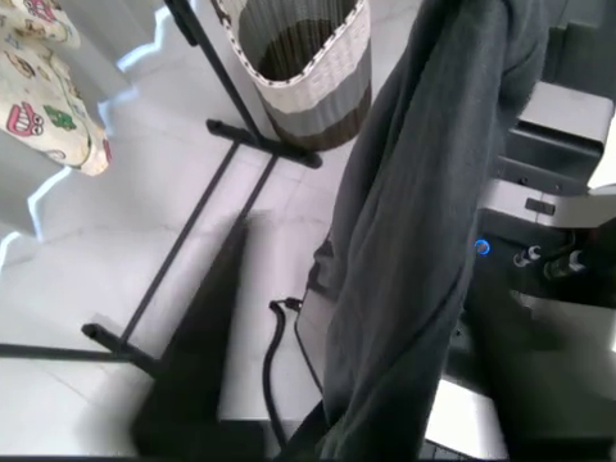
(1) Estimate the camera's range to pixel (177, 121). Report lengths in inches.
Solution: 54.6 in
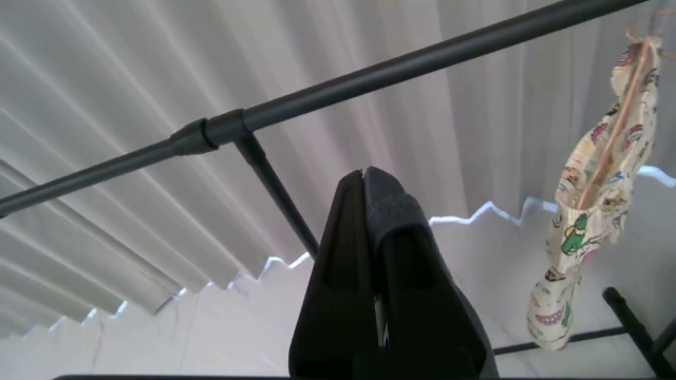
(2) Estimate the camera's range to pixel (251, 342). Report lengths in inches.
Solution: 56.2 in
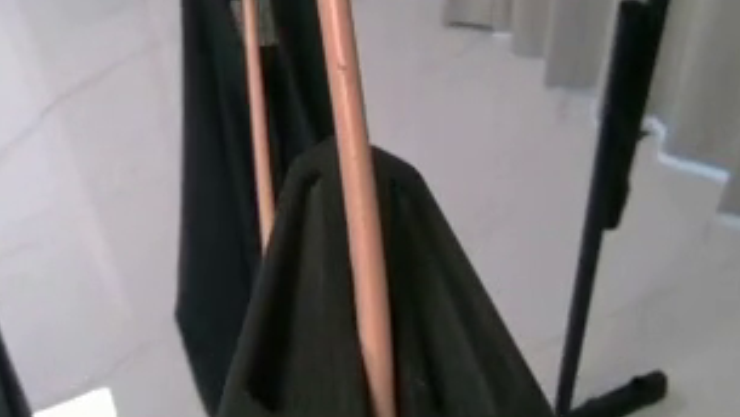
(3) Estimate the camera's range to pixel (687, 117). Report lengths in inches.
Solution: 65.2 in
